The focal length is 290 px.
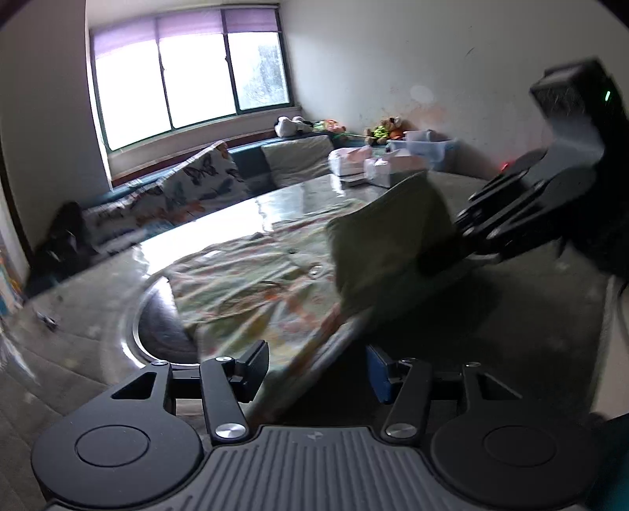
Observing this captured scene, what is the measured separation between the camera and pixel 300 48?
92.26 inches

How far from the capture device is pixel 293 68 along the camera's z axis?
2592 millimetres

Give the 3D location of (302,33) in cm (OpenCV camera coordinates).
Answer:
(-14.5, -248.3, 220.3)

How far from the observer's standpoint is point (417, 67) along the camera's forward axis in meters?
1.602

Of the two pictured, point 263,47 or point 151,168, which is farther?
point 263,47

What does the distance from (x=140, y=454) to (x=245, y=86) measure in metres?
3.269

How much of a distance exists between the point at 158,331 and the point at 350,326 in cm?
21.6

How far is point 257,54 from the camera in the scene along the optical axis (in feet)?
7.907

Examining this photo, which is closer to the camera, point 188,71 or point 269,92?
point 188,71

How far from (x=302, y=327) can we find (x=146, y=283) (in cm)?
27.9

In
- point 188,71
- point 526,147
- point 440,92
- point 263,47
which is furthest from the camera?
point 263,47

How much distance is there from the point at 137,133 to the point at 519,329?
2.976 meters

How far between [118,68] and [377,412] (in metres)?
3.136

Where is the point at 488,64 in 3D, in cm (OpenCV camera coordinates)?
(104.9, -130.3, 119.4)

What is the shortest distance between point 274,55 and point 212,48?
0.718 metres

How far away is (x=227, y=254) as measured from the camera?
1.344 ft

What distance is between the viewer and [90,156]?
1.414 m

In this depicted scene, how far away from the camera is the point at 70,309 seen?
1.108 ft

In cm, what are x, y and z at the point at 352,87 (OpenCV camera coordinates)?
(31.0, -166.1, 216.6)

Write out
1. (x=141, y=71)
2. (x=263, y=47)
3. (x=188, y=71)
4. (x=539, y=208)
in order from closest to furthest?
(x=539, y=208) → (x=141, y=71) → (x=188, y=71) → (x=263, y=47)

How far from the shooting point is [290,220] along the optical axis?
18.82 inches

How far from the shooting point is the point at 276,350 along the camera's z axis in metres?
0.205

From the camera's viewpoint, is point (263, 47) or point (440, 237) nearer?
point (440, 237)
